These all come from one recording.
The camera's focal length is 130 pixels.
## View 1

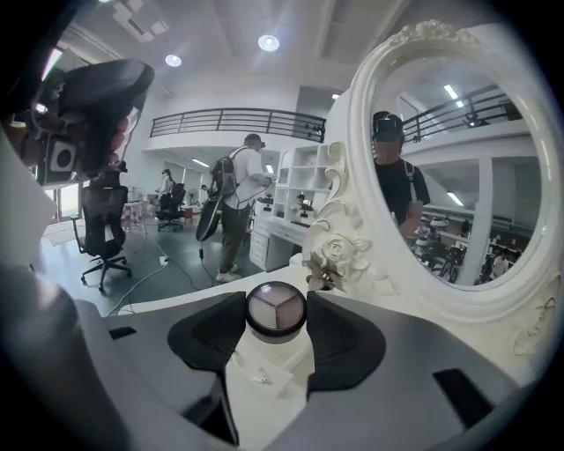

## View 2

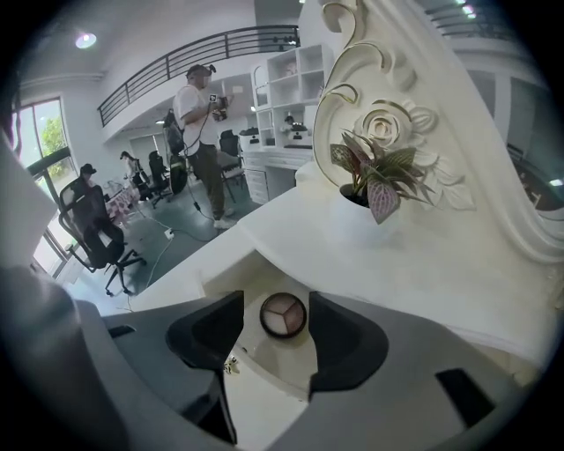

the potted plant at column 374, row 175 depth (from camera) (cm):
8.6
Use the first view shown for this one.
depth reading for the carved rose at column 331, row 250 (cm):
25.6
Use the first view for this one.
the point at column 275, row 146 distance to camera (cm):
315.0
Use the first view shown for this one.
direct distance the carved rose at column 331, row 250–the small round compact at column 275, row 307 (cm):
19.2
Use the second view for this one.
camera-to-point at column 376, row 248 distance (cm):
11.2
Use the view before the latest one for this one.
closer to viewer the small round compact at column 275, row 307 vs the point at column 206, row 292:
small round compact at column 275, row 307
